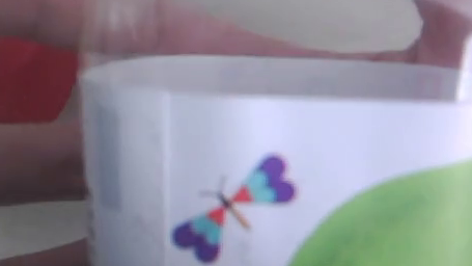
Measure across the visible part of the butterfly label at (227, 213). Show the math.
Physical size ≈ 1.5 cm
Endpoints: (183, 248), (286, 167)
Size in pixels = √((286 - 183)² + (248 - 167)²) = 131 px
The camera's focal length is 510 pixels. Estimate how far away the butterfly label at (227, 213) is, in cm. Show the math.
Distance from the camera = focal length × physical size / size in pixels = 510 × 1.5 / 131 = 5.8 cm
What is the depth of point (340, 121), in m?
0.055
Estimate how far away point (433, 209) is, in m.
0.057
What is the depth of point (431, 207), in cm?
5.7
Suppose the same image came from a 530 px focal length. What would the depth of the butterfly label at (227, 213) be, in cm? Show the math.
Distance from the camera = focal length × physical size / size in pixels = 530 × 1.5 / 131 = 6.1 cm
